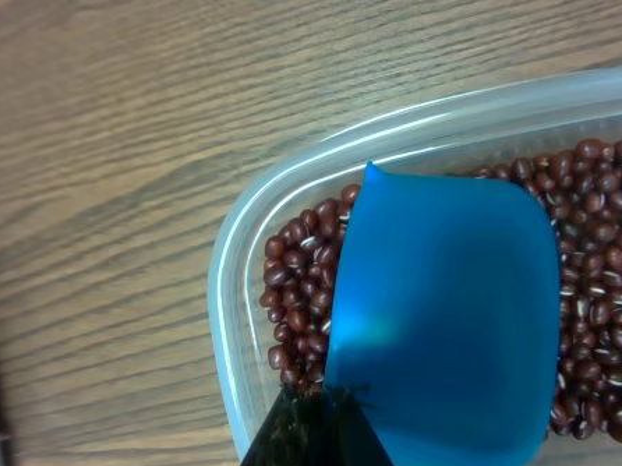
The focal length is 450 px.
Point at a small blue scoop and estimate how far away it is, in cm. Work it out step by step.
Location: (445, 339)
Edge pixels: (334, 309), (558, 338)
Size in pixels = √((558 - 334)² + (338 - 309)²) = 226 px
Physical size ≈ 5.5 cm
Distance from the camera = focal length · physical size / size in pixels = 450 · 5.5 / 226 = 11.0 cm
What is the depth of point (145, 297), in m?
0.206
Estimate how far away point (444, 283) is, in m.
0.106
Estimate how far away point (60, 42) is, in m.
0.210
